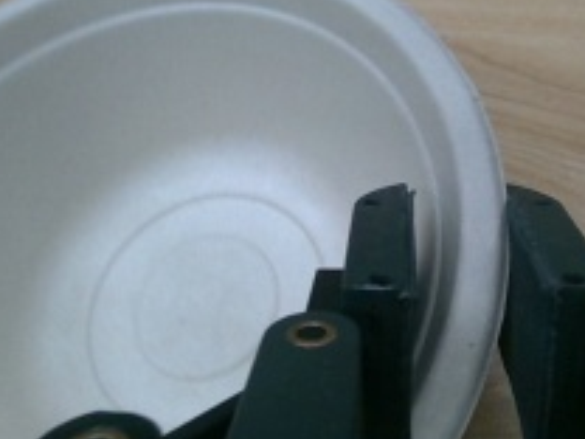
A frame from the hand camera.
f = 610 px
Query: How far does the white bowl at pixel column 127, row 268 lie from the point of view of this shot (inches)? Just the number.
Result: 5.9
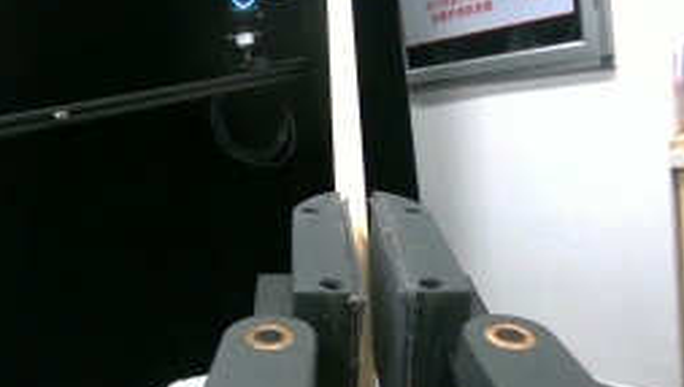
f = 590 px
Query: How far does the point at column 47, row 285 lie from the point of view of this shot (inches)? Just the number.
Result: 46.4
